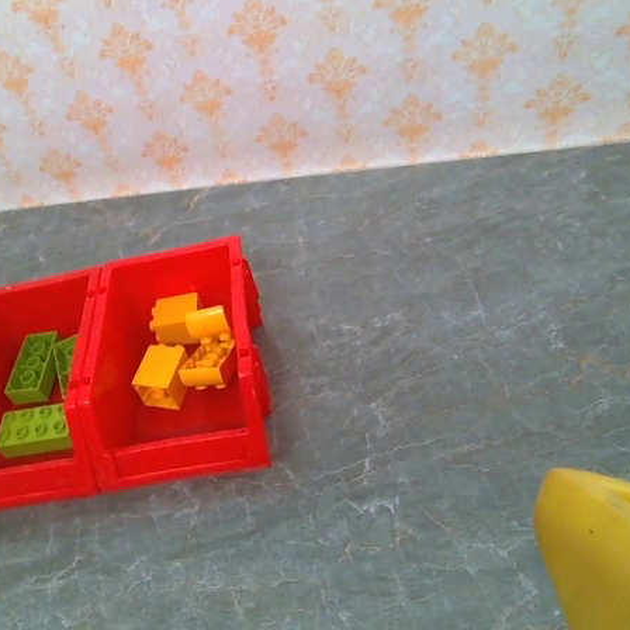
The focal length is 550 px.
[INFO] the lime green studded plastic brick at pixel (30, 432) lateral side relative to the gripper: left
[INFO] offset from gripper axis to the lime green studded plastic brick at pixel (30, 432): 18cm to the left, 22cm down
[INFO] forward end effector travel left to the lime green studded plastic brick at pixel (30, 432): 27cm
